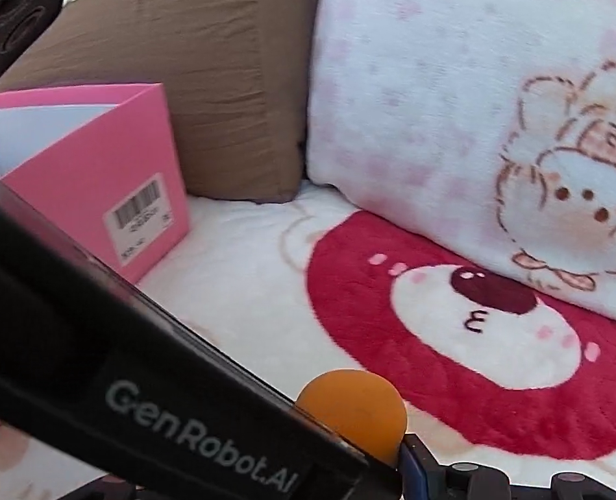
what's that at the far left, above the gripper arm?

It's an open pink box with a white barcode label on its side.

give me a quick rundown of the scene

A black gripper reaches in from the lower left toward a rounded orange object on a plush cover with a red and white cartoon face. A pink box with a barcode label is on the left. Behind are a brown cushion and a white and pink one with a cartoon animal on it.

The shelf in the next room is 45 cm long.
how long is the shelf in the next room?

The shelf in the next room is 45 cm long.

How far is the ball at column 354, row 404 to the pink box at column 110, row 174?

19.6 cm.

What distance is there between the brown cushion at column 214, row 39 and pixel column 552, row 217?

24.5 cm.

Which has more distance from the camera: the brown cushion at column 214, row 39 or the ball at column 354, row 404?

The brown cushion.

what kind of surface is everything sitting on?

It's a soft, plush white blanket or cover with a cartoon print on it.

